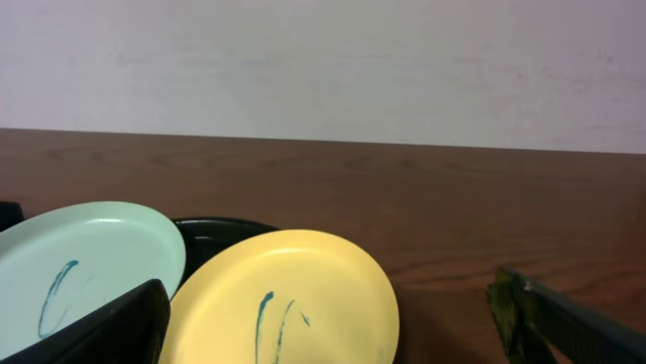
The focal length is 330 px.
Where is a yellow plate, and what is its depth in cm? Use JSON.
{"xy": [288, 302], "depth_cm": 27.7}
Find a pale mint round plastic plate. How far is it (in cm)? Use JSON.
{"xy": [84, 252], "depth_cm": 31.8}
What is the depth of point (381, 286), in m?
0.264
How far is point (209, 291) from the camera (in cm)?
28.4
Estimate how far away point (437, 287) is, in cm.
31.8
